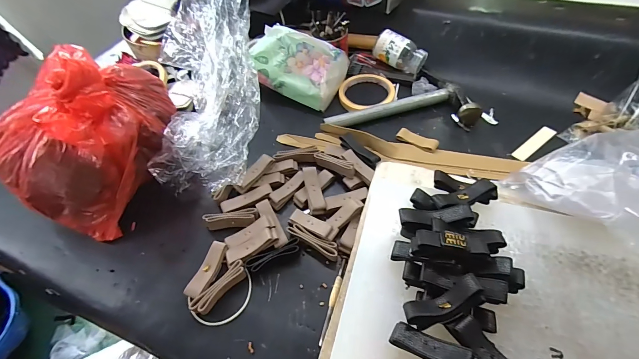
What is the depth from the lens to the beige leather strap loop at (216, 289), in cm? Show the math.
Opposite edges: (189, 309), (243, 264)
Physical size across the line of sight: about 7.7 cm
Size in pixels = sqrt((243 - 189)^2 + (309 - 264)^2) = 70 px
Focal length: about 300 px
Distance from the camera = focal length * physical size / size in pixels = 300 * 7.7 / 70 = 33.0 cm
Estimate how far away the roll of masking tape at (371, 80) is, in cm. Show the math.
Opposite edges: (338, 99), (394, 84)
Physical size across the line of sight: about 9.7 cm
Size in pixels = sqrt((394 - 338)^2 + (99 - 84)^2) = 58 px
Distance from the camera = focal length * physical size / size in pixels = 300 * 9.7 / 58 = 50.2 cm
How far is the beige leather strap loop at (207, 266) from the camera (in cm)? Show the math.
Opposite edges: (224, 242), (191, 297)
Physical size across the line of sight: about 7.3 cm
Size in pixels = sqrt((224 - 191)^2 + (297 - 242)^2) = 64 px
Distance from the camera = focal length * physical size / size in pixels = 300 * 7.3 / 64 = 34.2 cm
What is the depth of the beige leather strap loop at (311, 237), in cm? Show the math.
Opposite edges: (288, 219), (337, 252)
Physical size across the line of sight: about 7.0 cm
Size in pixels = sqrt((337 - 288)^2 + (252 - 219)^2) = 59 px
Distance from the camera = focal length * physical size / size in pixels = 300 * 7.0 / 59 = 35.6 cm
